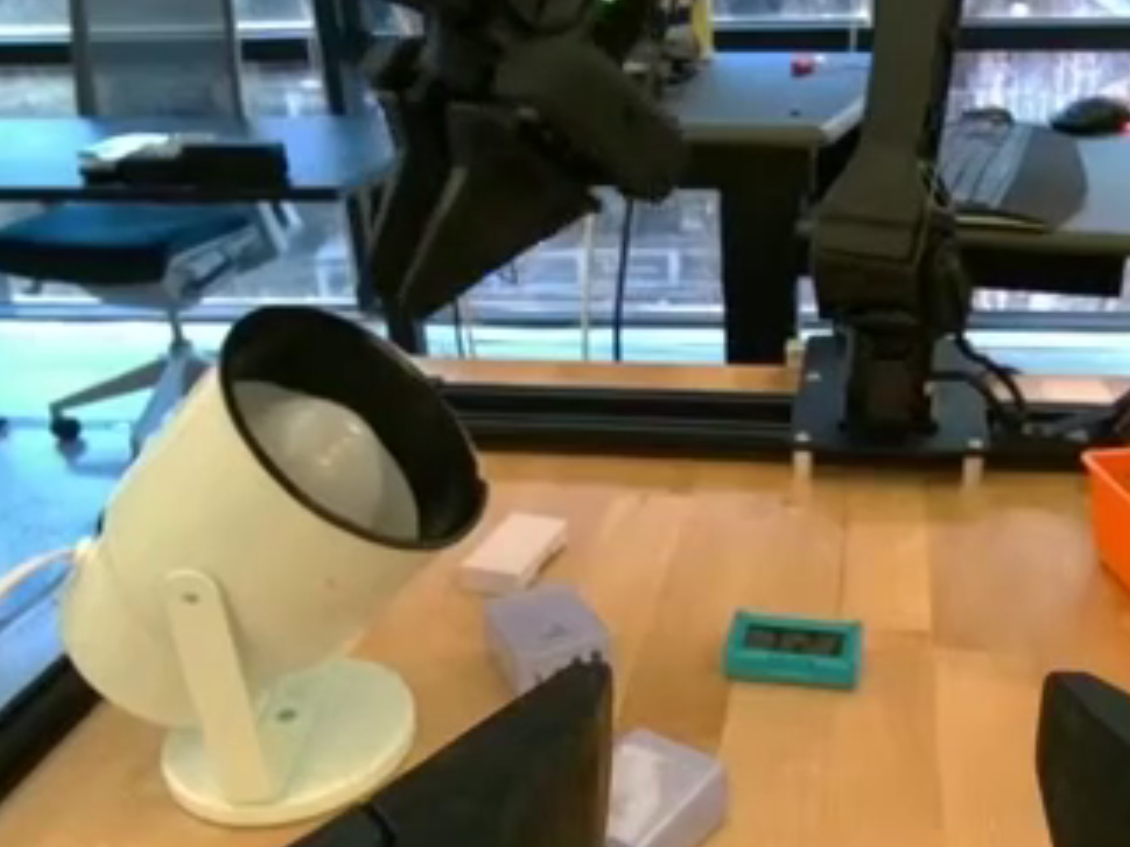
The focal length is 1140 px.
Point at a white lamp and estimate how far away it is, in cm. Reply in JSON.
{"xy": [299, 491], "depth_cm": 37.2}
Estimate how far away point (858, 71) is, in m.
1.34
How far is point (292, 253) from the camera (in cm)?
321.9
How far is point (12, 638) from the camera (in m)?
2.12
